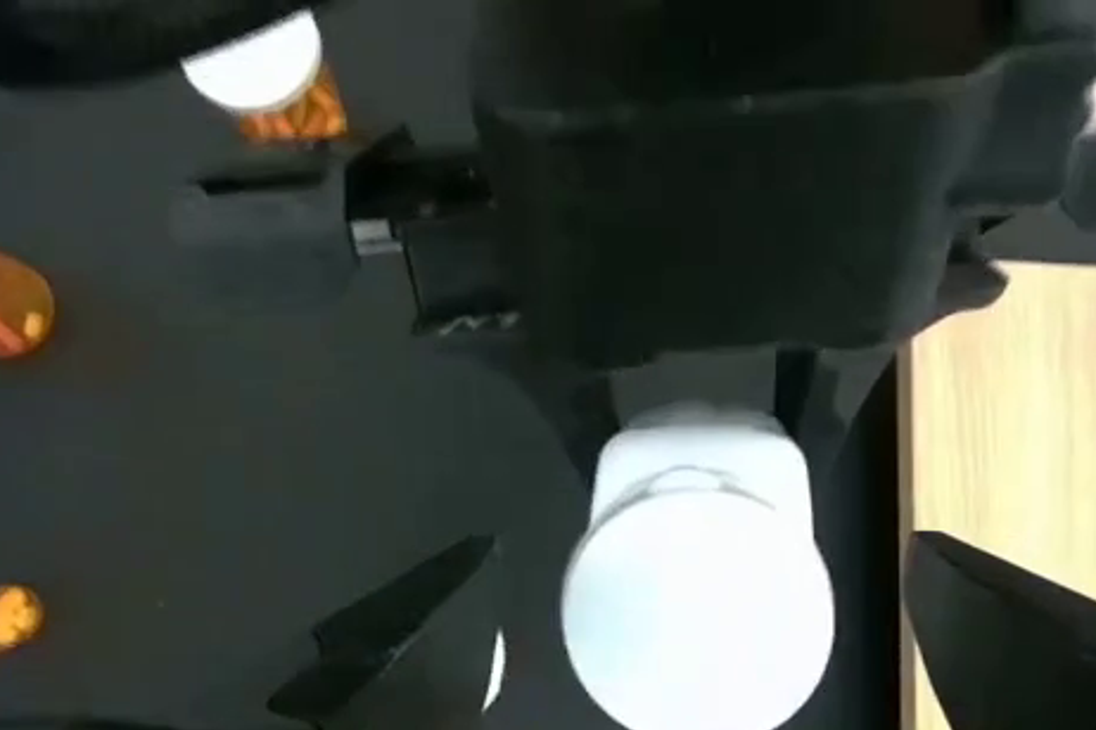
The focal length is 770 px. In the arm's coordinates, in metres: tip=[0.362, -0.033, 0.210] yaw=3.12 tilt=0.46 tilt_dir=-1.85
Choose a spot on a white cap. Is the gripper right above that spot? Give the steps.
White cap: pixel (693, 603)
Going straight down, the gripper lands at: (702, 561)
Error right in the image ≈ -0.002 m
Error up in the image ≈ -0.006 m
Image right, in the arm's axes = (cos(yaw), sin(yaw)) = (cos(3.12), sin(3.12)) = (-1.000, 0.022)
Image up, in the arm's axes = (-sin(yaw), cos(yaw)) = (-0.022, -1.000)
Move = error right · image right + error up · image up = -0.002 · (-1.000, 0.022) + (-0.006) · (-0.022, -1.000) = (0.002, 0.006) m
Goal = tip + move = (0.362, -0.033) + (0.002, 0.006) = (0.364, -0.027) m
Distance to move = √(0.002² + 0.006²) = 0.006 m
Lined up (within 0.02 m)? 0.006 < 0.02, so yes
